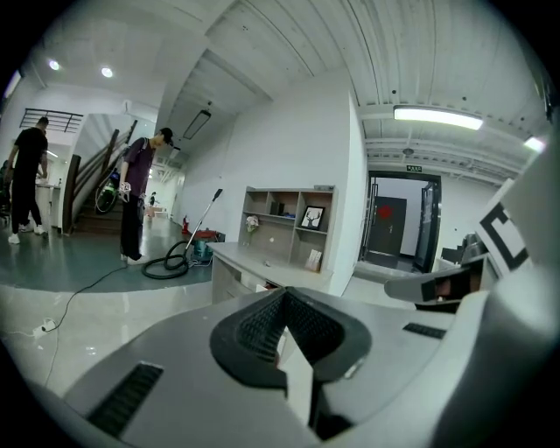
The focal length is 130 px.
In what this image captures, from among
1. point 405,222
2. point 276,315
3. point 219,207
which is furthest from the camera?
point 405,222

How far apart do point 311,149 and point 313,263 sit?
3.168ft

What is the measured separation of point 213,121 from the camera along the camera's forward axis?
218.6 centimetres

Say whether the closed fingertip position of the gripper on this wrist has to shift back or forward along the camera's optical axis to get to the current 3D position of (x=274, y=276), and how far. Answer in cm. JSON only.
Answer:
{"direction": "forward", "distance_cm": 57.6}

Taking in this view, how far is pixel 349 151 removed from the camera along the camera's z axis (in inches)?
34.90

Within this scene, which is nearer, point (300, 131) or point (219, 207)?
point (300, 131)

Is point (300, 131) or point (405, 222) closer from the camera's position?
point (300, 131)

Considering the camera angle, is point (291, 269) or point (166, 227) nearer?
point (291, 269)

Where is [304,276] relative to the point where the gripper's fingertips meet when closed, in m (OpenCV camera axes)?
(0.125, 0.267, 0.636)

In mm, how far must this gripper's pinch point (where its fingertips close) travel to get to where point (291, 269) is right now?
773

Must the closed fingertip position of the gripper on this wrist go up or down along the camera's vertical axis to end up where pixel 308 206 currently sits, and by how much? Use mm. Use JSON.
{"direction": "up", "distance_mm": 183}

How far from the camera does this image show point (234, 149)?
1876 millimetres

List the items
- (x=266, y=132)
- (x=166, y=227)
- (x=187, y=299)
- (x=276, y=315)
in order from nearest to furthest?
(x=276, y=315) < (x=187, y=299) < (x=266, y=132) < (x=166, y=227)

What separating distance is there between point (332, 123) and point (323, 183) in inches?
22.74

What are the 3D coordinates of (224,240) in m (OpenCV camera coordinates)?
(-0.828, 0.246, 1.784)

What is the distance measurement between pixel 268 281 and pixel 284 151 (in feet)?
3.918

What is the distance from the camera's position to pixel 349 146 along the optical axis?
0.885 meters

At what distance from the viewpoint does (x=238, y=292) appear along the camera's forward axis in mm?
1138

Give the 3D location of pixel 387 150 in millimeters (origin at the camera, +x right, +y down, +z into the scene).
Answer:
(2229, -1559, 2166)

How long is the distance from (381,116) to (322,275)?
85.67 inches

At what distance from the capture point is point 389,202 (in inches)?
120.02

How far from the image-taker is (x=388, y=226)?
304.0 centimetres

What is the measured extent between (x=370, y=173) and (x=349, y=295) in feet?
9.561

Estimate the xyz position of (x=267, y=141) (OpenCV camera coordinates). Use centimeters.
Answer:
(-18.2, -97.6, 142.3)

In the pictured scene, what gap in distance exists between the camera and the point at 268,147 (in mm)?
1403

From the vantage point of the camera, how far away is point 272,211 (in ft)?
3.803

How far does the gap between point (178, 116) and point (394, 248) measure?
6119mm
